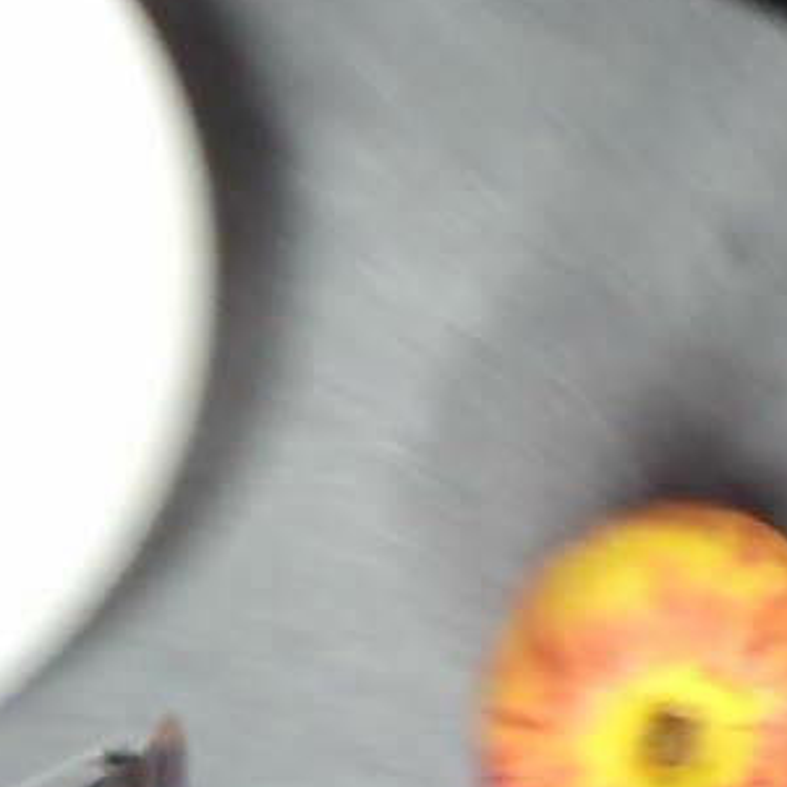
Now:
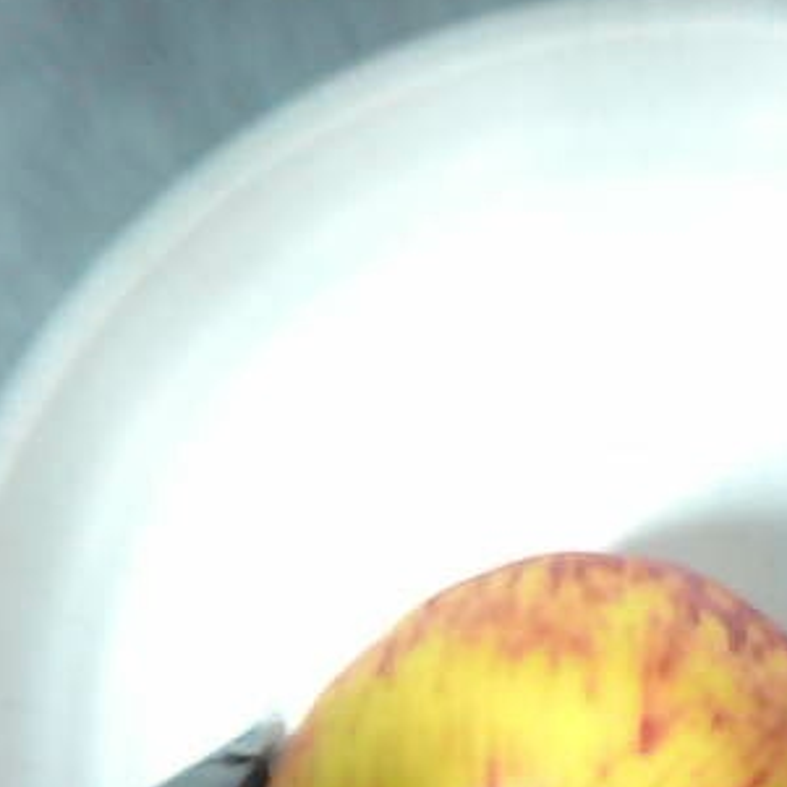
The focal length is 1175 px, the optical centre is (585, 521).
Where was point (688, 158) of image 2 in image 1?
out of view
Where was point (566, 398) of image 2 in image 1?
out of view
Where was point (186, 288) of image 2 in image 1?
out of view
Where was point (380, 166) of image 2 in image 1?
out of view
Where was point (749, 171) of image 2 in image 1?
out of view
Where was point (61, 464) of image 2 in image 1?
out of view
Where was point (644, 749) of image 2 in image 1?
moved
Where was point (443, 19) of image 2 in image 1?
out of view
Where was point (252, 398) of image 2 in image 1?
out of view
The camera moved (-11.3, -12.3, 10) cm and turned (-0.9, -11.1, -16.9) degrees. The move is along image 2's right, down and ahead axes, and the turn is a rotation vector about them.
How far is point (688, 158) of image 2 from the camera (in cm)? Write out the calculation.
Same point in image 1: out of view, so can't triangulate
Depth by eye ≈ 15.7 cm
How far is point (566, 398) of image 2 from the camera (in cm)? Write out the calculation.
Same point in image 1: out of view, so can't triangulate
Depth by eye ≈ 16.9 cm
